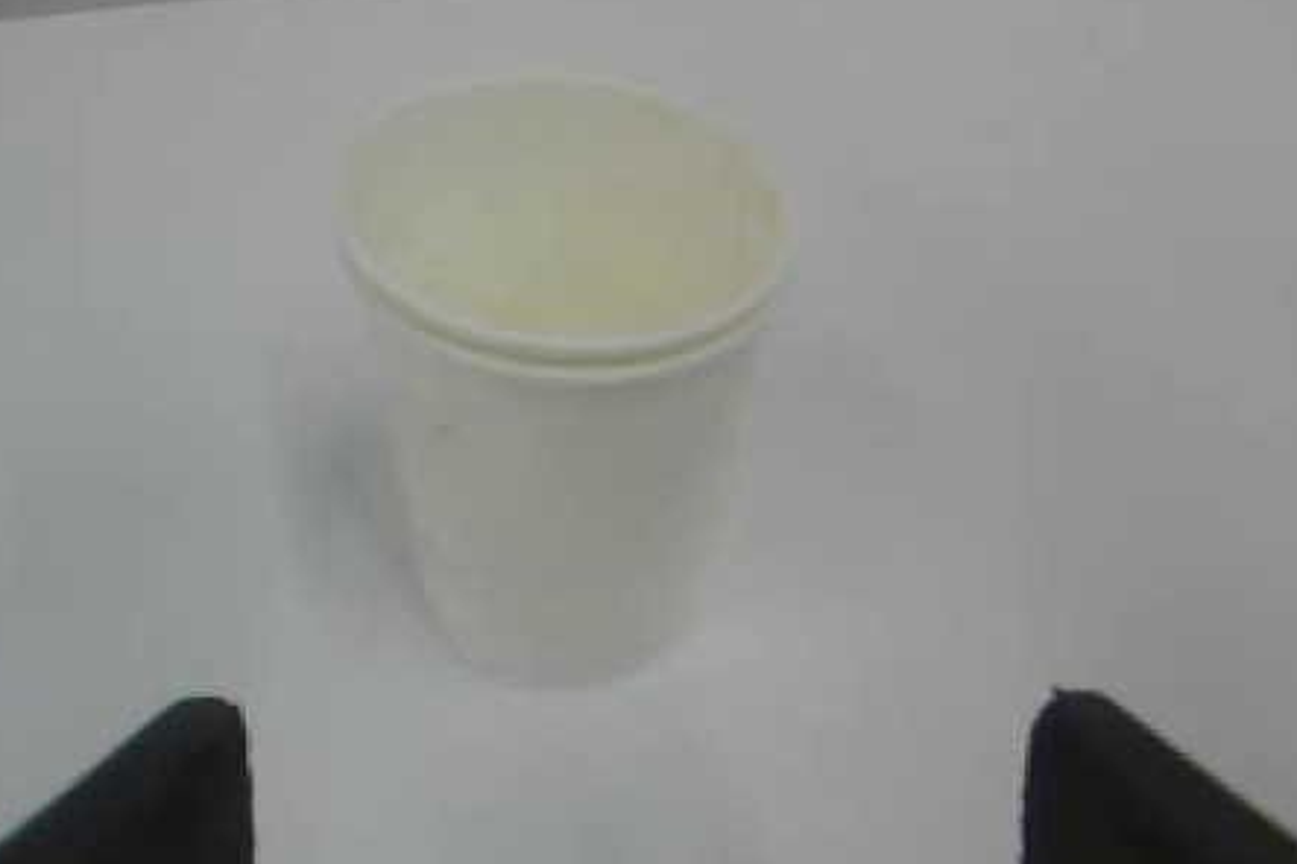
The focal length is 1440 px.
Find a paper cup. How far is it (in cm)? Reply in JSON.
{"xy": [563, 396], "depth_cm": 19.2}
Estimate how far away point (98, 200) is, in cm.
35.6
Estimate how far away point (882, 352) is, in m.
0.32
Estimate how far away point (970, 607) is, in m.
0.27
